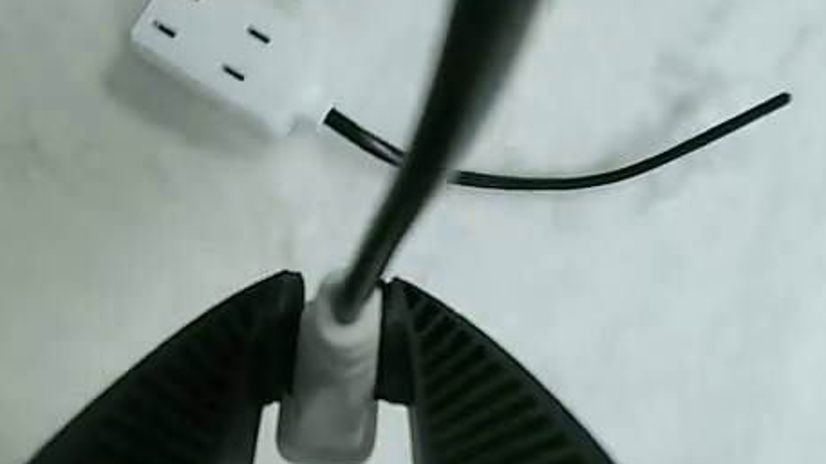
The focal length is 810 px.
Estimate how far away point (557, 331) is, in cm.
21.8
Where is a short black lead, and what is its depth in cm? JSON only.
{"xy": [575, 183], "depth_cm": 22.1}
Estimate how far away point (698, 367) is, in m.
0.216
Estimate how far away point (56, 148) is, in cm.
22.6
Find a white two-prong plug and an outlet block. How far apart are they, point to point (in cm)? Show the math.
White two-prong plug: at (326, 403), depth ≈ 12.5 cm
Outlet block: at (225, 42), depth ≈ 22.9 cm
Gap in the image plane ≈ 8.3 cm
Depth gap = 22.9 - 12.5 = 10.4 cm
Distance = sqrt(gap in the image plane^2 + depth gap^2) = sqrt(8.3^2 + 10.4^2) = 13.3 cm
